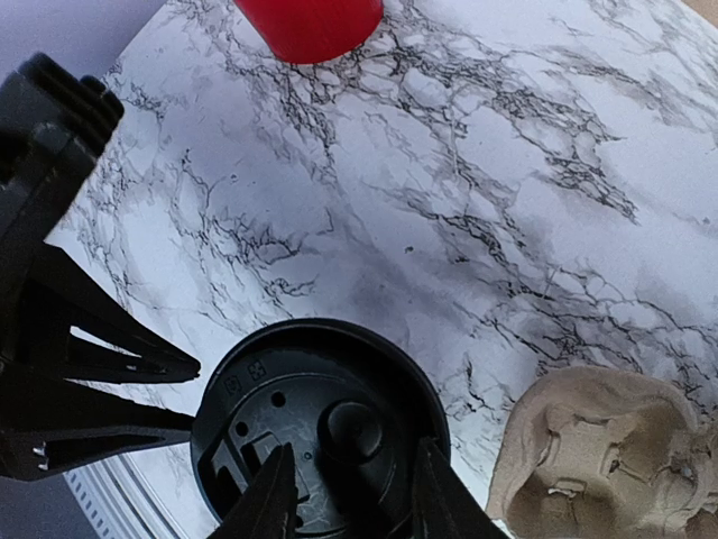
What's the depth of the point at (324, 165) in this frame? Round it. 26 cm.
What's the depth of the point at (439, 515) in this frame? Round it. 7 cm.
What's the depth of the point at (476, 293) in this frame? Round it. 21 cm.
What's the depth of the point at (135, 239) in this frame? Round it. 30 cm.
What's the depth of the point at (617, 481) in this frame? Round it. 16 cm.
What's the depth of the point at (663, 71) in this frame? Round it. 19 cm.
